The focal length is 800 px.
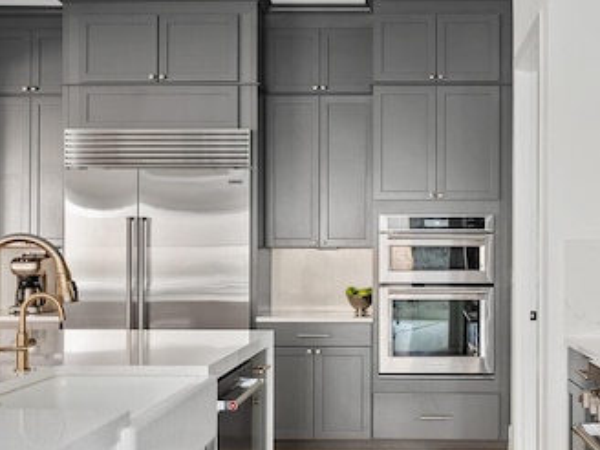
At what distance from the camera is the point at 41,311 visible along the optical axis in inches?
217

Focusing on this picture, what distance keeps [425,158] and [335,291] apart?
1.21 metres

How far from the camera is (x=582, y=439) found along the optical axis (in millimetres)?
2868

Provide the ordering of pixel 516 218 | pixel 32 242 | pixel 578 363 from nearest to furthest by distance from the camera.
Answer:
pixel 32 242 < pixel 578 363 < pixel 516 218

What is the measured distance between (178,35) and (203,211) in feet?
3.66

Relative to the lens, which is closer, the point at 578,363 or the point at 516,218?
the point at 578,363

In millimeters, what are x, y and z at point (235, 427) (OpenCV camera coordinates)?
(-220, 694, 2766)

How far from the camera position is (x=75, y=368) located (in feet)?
7.67

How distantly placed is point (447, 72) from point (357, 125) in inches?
26.4

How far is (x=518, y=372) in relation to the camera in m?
4.69

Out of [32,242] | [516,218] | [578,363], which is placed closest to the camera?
[32,242]

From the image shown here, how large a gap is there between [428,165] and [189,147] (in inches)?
58.5

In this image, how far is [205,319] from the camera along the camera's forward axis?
4.97 meters

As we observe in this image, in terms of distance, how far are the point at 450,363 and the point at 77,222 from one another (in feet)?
8.05

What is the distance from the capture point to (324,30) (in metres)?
5.30

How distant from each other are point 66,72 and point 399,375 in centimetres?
281

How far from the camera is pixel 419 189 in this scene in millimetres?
4983

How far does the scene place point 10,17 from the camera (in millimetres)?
5623

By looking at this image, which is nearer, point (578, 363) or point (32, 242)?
point (32, 242)

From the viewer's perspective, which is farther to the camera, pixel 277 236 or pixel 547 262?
pixel 277 236

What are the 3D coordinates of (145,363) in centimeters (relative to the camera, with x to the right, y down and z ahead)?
(-46, 41, 245)

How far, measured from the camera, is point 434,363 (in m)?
4.88

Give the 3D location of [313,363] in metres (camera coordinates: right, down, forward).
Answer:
(0.09, 0.87, 5.04)
